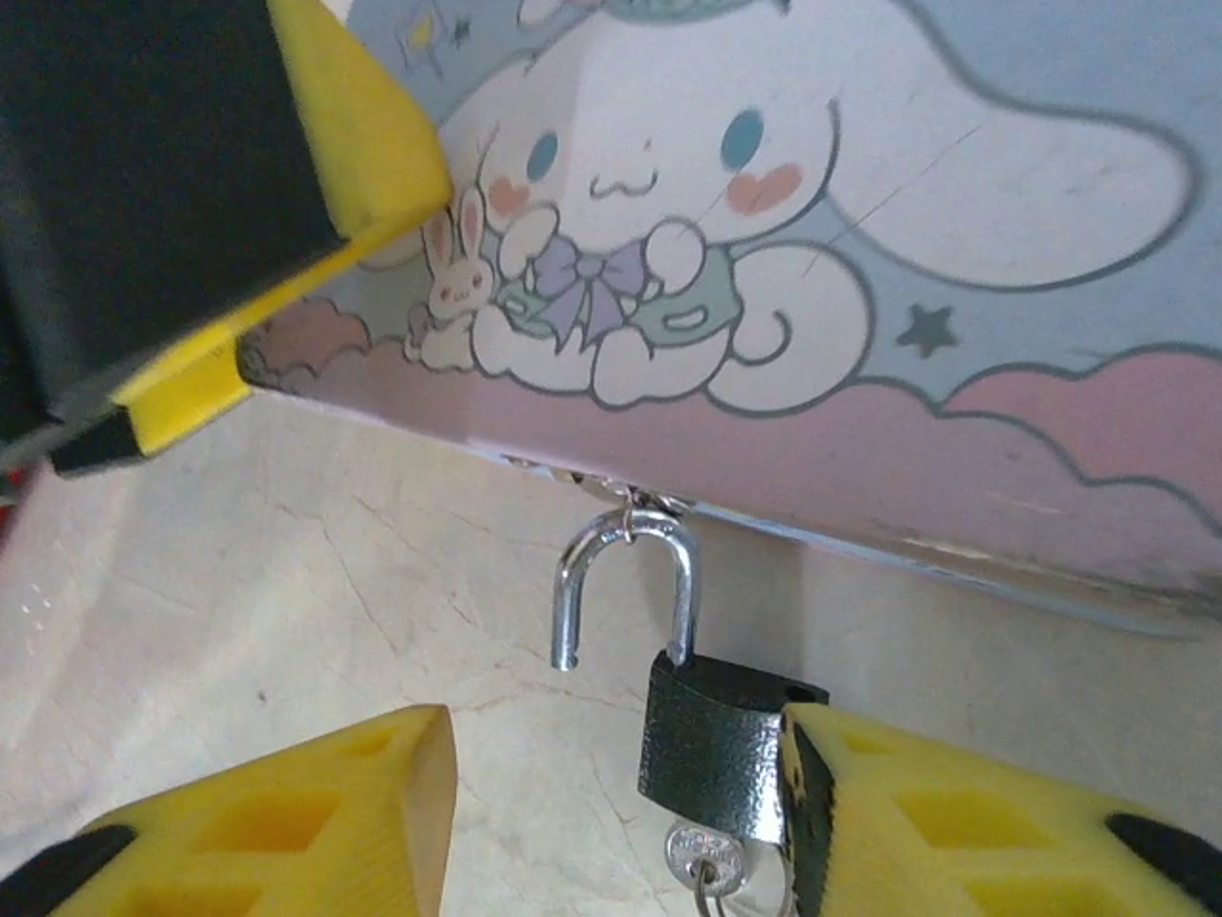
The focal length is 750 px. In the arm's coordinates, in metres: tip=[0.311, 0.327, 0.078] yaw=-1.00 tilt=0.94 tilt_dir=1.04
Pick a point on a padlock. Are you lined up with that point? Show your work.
Padlock: pixel (716, 734)
Spot straight below the gripper: (746, 739)
Gap right in the picture ≈ -0.006 m
Gap up in the picture ≈ 0.000 m
Picture right, in the arm's axes = (cos(yaw), sin(yaw)) = (cos(-1.00), sin(-1.00)) = (0.540, -0.841)
Picture up, in the arm's axes = (-sin(yaw), cos(yaw)) = (0.841, 0.540)
Move = gap right * picture right + gap up * picture up = -0.006 * (0.540, -0.841) + 0.000 * (0.841, 0.540) = (-0.003, 0.005) m
New position = tip + move = (0.311, 0.327) + (-0.003, 0.005) = (0.308, 0.332) m
Length of the move = sqrt((-0.003)^2 + 0.005^2) = 0.006 m
Lined up (within 0.02 m)? 0.006 < 0.02, so yes
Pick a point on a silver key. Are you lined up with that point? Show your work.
Silver key: pixel (707, 874)
Spot straight below the gripper: (746, 739)
Gap right in the picture ≈ -0.020 m
Gap up in the picture ≈ -0.025 m
Picture right, in the arm's axes = (cos(yaw), sin(yaw)) = (cos(-1.00), sin(-1.00)) = (0.540, -0.841)
Picture up, in the arm's axes = (-sin(yaw), cos(yaw)) = (0.841, 0.540)
Move = gap right * picture right + gap up * picture up = -0.020 * (0.540, -0.841) + (-0.025) * (0.841, 0.540) = (-0.032, 0.003) m
New position = tip + move = (0.311, 0.327) + (-0.032, 0.003) = (0.279, 0.330) m
Length of the move = sqrt((-0.032)^2 + 0.003^2) = 0.032 m
Lined up (within 0.02 m)? 0.032 >= 0.02, so no
